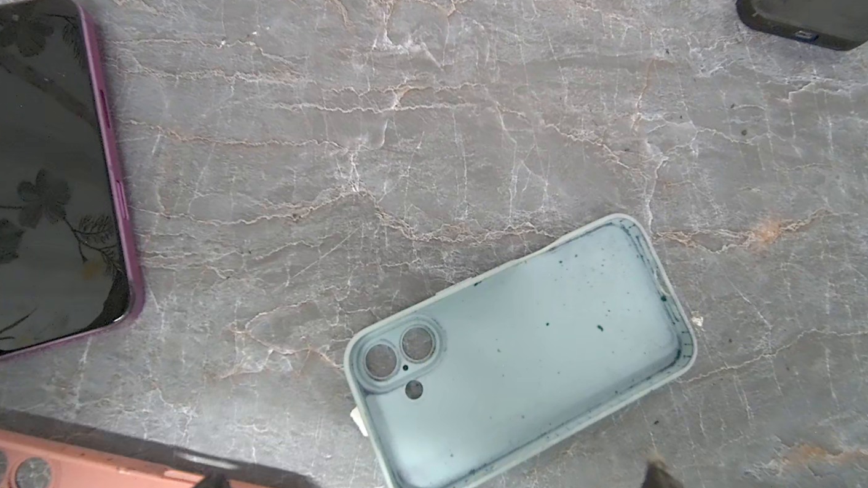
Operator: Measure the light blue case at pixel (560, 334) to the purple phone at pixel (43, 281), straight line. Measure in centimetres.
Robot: 22.4cm
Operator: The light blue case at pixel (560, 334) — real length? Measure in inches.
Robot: 6.1in
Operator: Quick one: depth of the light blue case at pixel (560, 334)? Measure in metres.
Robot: 0.193m
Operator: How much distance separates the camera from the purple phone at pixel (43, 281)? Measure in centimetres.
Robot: 17.5cm
